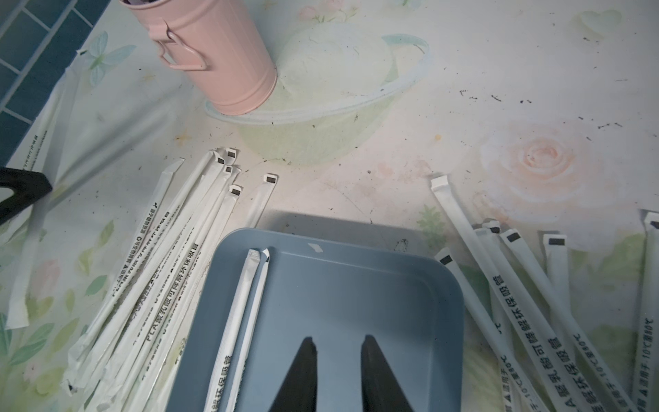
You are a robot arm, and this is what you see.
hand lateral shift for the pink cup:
left by 113 mm
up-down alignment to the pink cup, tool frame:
up by 130 mm
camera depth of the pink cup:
201 mm
